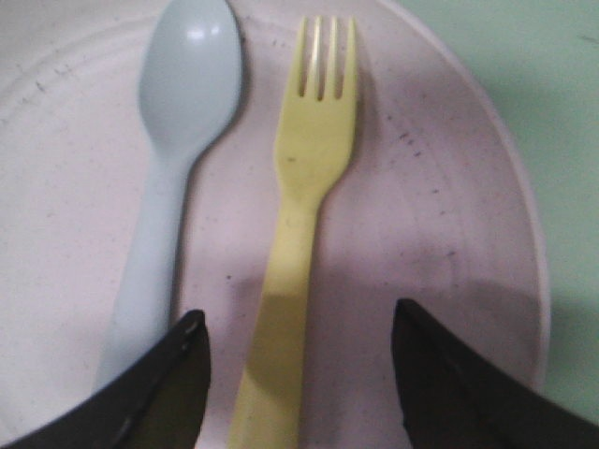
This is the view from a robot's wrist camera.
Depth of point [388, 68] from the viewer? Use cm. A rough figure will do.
15

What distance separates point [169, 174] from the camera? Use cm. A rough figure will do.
14

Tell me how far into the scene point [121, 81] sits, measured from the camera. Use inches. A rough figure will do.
6

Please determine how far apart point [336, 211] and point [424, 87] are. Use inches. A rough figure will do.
2

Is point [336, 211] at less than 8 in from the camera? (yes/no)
Yes.

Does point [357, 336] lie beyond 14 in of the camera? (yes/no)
No.

